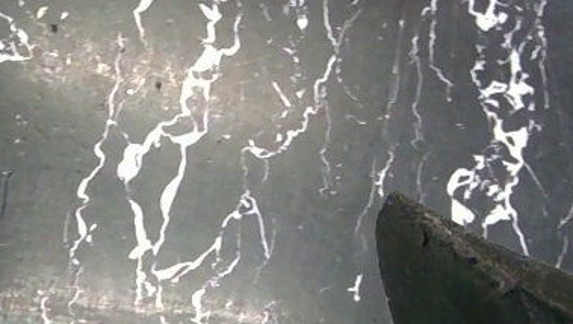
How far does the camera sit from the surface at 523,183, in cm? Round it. 47 centimetres
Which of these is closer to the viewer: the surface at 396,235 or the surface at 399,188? the surface at 396,235
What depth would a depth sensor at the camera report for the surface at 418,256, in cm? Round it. 13 centimetres
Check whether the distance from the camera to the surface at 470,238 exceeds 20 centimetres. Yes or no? no
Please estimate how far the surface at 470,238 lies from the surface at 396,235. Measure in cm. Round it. 2 centimetres
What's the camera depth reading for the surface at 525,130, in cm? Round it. 47 centimetres
